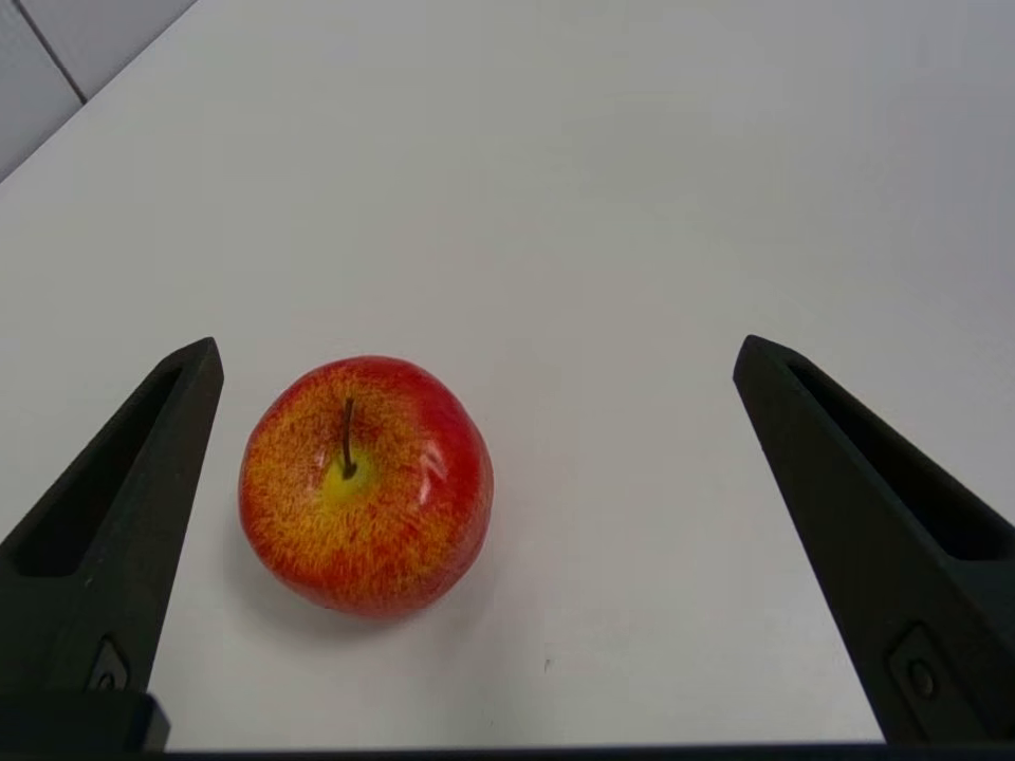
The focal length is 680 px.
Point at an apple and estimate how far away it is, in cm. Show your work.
Position in the image: (367, 463)
Edges: (277, 398), (458, 579)
Size in pixels = √((458 − 277)² + (579 − 398)²) = 256 px
Actual size ≈ 7.6 cm
Distance = focal length × actual size / size in pixels = 680 × 7.6 / 256 = 20.2 cm
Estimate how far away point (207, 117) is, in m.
0.379
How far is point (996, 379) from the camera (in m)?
0.243
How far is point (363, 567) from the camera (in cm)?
18.2
